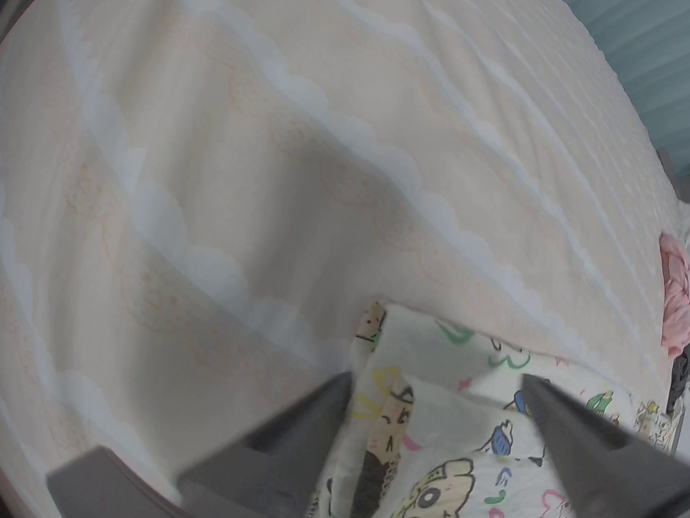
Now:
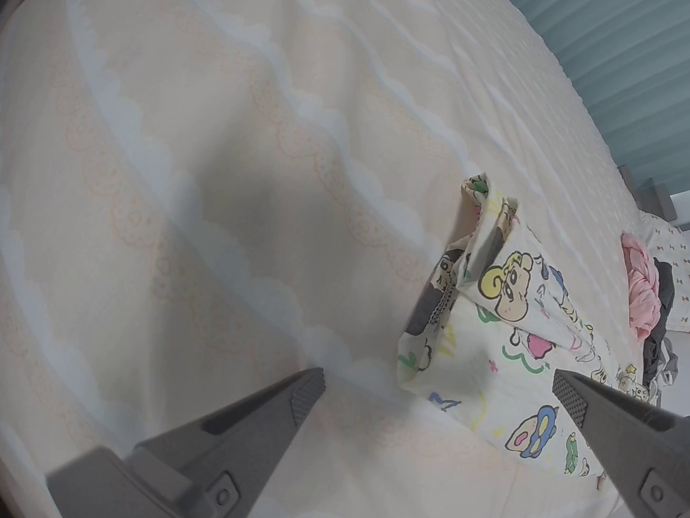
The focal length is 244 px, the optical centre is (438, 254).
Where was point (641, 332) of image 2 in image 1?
[673, 351]
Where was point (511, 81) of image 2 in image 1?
[523, 52]
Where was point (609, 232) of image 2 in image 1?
[647, 238]
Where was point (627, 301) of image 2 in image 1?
[661, 319]
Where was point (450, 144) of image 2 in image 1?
[392, 167]
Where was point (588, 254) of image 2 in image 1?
[620, 278]
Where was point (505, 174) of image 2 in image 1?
[499, 197]
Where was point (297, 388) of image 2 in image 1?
on the gripper
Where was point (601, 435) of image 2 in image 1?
on the gripper
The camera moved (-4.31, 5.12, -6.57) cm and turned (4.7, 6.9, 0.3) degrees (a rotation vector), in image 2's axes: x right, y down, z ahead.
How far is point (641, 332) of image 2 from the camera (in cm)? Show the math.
In image 1: (673, 351)
Lens distortion: too large to triangulate
Depth by eye ≈ 53.4 cm
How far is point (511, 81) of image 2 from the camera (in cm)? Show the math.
In image 1: (523, 52)
Lens distortion: too large to triangulate
Depth by eye ≈ 31.5 cm
